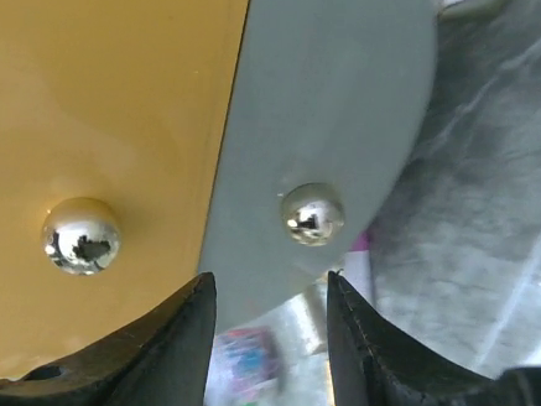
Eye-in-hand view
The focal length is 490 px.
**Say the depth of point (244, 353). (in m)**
0.372

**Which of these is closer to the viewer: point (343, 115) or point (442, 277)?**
point (343, 115)

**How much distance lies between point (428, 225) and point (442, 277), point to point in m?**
0.023

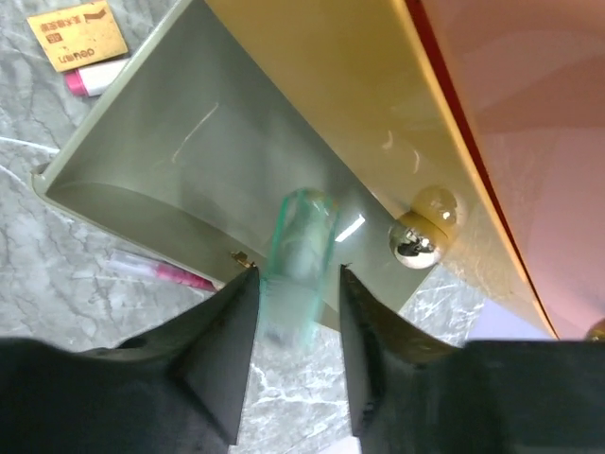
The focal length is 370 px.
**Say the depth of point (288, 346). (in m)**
0.141

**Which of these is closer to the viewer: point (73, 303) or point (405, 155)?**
point (405, 155)

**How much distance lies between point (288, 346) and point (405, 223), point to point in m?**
0.065

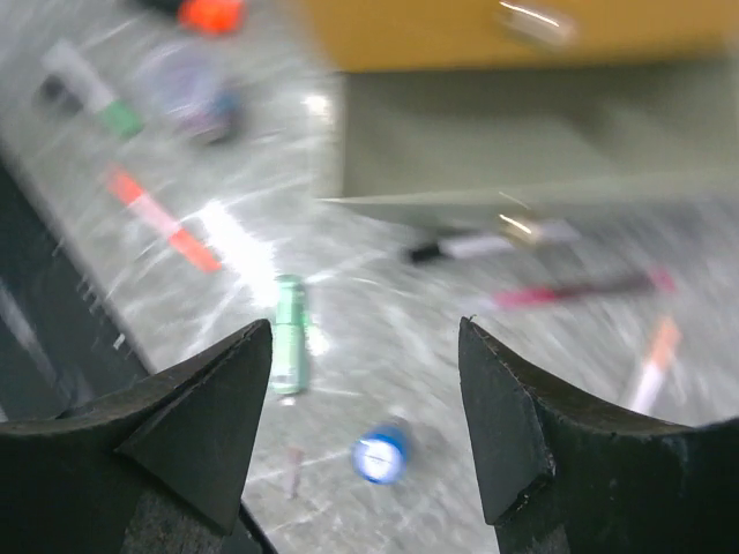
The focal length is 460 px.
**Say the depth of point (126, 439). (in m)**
0.066

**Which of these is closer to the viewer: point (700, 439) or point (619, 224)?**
point (700, 439)

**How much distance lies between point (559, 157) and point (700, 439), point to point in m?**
0.316

